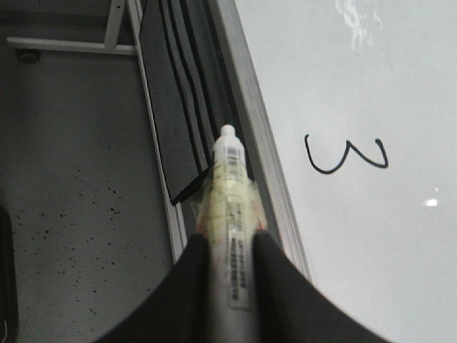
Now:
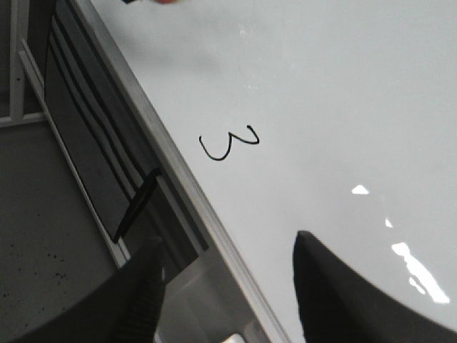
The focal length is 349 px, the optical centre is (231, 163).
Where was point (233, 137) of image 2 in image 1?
[351, 149]
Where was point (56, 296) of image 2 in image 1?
[106, 230]
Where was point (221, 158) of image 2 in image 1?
[327, 172]
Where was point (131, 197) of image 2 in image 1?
[202, 169]
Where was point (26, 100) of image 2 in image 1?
[122, 30]
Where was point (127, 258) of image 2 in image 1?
[180, 224]
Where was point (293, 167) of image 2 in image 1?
[429, 216]
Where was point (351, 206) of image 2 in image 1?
out of view
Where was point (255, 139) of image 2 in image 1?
[382, 161]
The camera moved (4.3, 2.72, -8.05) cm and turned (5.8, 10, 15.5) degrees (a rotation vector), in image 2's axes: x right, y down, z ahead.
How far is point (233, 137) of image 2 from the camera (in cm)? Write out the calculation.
In image 1: (351, 149)
Lens distortion: small
Corrected for the turn = (351, 149) rotated by (-5.8, -10, -15.5) degrees = (284, 162)
Disparity in x = 284 - 233 = 51 px
Pixels from centre = 284 - 231 = 53 px
Depth = (focal length · move right - pixels from centre · move ahead) / disparity = (349 · 4.3 - 53 · (-8.05)) / 51 = (1500.7 - (-426.65)) / 51 = 1927.35 / 51 = 37.8 cm
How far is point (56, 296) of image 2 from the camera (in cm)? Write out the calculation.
In image 1: (106, 230)
Lens distortion: small
Corrected for the turn = (106, 230) rotated by (-5.8, -10, -15.5) degrees = (58, 318)
Disparity in y = 318 - 296 = 22 px
Pixels from centre = 318 - 163 = 155 px
Depth = (focal length · move down - pixels from centre · move ahead) / disparity = (349 · 2.72 - 155 · (-8.05)) / 22 = (949.28 - (-1247.75)) / 22 = 2197.03 / 22 = 99.9 cm
